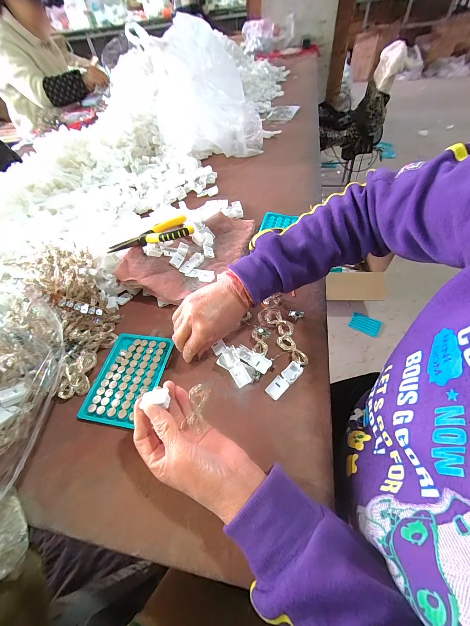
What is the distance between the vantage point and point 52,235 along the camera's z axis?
551mm

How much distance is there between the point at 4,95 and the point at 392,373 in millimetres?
2101

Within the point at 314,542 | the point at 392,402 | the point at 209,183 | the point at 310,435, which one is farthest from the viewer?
the point at 209,183

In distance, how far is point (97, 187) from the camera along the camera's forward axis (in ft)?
2.237

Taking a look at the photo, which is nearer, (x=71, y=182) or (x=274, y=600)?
(x=274, y=600)

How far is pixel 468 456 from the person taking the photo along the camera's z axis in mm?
168

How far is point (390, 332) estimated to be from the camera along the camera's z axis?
1178 millimetres

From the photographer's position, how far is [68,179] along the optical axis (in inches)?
27.03

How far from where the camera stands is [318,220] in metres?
0.326

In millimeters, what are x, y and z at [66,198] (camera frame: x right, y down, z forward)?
(-427, -291, 647)

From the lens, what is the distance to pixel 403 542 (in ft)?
0.605

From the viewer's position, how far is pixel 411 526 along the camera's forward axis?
0.188 m

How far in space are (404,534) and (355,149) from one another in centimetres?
179.9

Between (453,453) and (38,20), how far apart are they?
2163 mm

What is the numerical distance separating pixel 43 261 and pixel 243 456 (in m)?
0.427

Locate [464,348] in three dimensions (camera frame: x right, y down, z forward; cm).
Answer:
(17.0, 2.7, 19.0)

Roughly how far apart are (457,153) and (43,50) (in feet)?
6.320

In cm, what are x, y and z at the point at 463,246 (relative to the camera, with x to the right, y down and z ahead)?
(20.0, -5.8, 22.5)

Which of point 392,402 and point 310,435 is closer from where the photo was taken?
point 392,402

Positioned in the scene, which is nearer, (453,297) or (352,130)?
(453,297)

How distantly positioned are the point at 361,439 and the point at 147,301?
382 millimetres

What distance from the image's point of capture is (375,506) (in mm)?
225

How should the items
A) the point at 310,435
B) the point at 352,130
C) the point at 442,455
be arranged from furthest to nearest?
the point at 352,130 → the point at 310,435 → the point at 442,455
